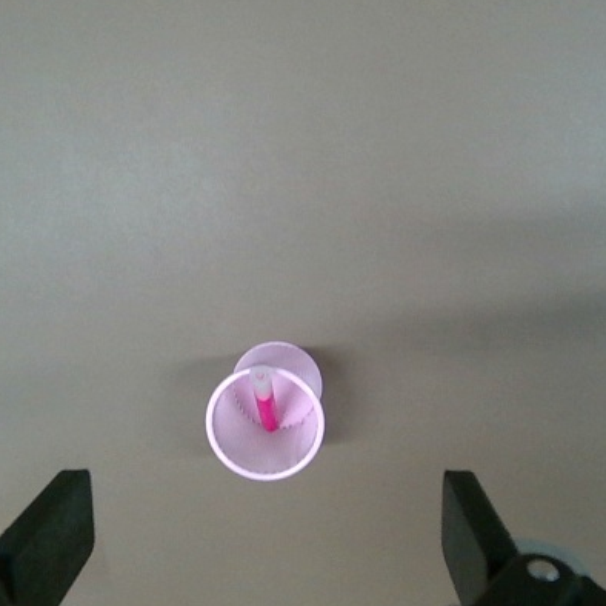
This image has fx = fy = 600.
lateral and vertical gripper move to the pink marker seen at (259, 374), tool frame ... Left by 2.5 centimeters; down by 3.0 centimeters.
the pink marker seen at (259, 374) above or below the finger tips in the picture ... Above.
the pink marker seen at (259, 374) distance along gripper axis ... 27.5 centimeters.
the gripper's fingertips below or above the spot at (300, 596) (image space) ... Above.
